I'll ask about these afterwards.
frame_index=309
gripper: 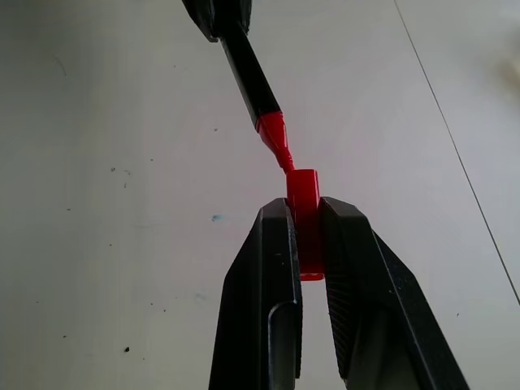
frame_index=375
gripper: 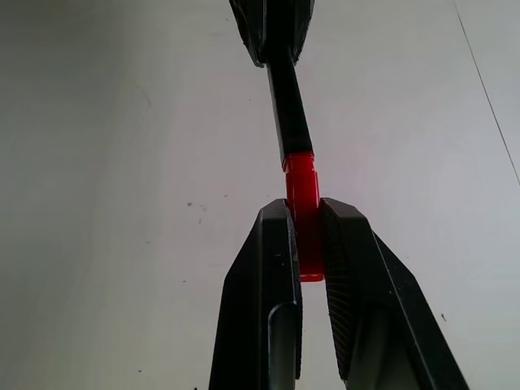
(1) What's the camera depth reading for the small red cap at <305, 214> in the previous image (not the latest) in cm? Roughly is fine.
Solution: The camera is separated from the small red cap at <305, 214> in the previous image (not the latest) by 9 centimetres.
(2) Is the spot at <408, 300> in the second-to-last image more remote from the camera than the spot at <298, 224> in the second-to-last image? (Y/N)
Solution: N.
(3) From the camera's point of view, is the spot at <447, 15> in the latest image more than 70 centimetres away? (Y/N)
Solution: N.
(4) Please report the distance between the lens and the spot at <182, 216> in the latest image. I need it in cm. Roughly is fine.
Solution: Looking through the camera, the spot at <182, 216> in the latest image is about 17 centimetres away.
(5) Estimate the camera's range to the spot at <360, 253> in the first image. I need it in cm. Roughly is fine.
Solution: Judging by eye, the spot at <360, 253> in the first image is 7 centimetres from the camera.
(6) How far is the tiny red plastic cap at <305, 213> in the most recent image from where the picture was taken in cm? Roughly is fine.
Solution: The tiny red plastic cap at <305, 213> in the most recent image sits 9 centimetres from the camera.
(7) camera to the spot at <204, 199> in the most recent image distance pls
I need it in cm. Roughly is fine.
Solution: Looking through the camera, the spot at <204, 199> in the most recent image is about 18 centimetres away.
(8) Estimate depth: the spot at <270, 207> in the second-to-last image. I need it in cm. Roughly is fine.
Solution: In camera coordinates, the spot at <270, 207> in the second-to-last image has a depth of 9 centimetres.
